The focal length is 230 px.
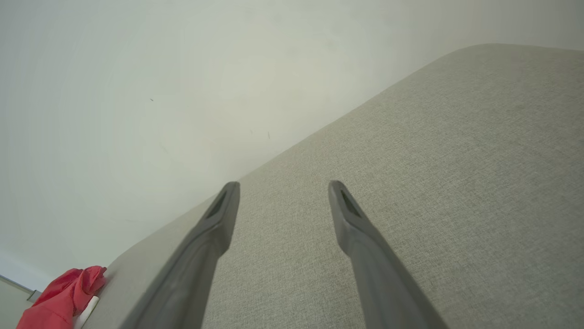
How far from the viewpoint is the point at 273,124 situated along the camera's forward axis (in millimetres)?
570

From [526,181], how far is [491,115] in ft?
0.287

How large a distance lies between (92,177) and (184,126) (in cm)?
33.5

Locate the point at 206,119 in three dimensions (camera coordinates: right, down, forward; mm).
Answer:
(-211, -110, 557)

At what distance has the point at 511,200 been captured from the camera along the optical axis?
0.155 metres

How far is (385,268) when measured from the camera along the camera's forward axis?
0.066 metres

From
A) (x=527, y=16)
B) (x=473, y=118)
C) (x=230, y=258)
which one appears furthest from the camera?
(x=527, y=16)

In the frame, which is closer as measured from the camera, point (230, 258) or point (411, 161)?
point (411, 161)

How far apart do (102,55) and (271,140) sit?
0.420 meters

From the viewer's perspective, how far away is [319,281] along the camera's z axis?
0.628 feet

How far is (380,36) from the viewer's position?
0.476 metres

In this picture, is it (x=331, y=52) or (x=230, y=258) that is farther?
(x=331, y=52)

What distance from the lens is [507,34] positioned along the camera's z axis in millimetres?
468

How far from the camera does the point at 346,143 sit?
0.319 meters

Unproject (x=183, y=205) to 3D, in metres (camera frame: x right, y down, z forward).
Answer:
(-0.331, 0.129, 0.684)

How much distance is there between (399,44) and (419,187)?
1.361 ft

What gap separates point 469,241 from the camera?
0.153 metres

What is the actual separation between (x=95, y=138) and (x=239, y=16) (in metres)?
0.483

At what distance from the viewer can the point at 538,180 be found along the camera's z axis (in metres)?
0.154

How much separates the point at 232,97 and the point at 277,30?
17.6cm

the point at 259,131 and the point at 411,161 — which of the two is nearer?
the point at 411,161

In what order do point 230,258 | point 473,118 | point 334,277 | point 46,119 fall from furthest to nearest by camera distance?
point 46,119, point 230,258, point 473,118, point 334,277

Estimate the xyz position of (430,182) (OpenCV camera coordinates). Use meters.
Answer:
(0.124, 0.017, 0.200)
